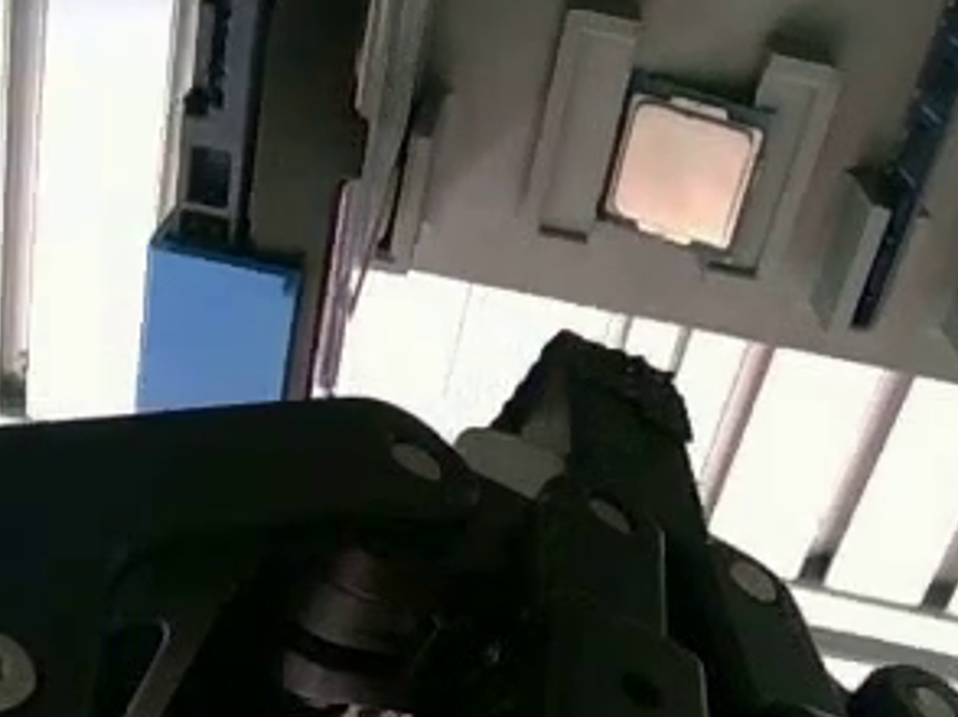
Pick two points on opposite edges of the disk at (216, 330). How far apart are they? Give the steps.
Actual size: about 2.0 cm
Edge pixels: (145, 325), (292, 337)
Size in pixels = sqrt((292 - 145)^2 + (337 - 325)^2) = 147 px
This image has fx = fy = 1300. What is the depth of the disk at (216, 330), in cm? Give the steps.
Depth = focal length * actual size / size in pixels = 1300 * 2.0 / 147 = 17.7 cm
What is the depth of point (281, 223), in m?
0.174
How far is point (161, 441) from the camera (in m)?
0.098
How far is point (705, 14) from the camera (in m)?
0.297
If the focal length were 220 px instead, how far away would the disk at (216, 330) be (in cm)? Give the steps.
Depth = focal length * actual size / size in pixels = 220 * 2.0 / 147 = 3.0 cm
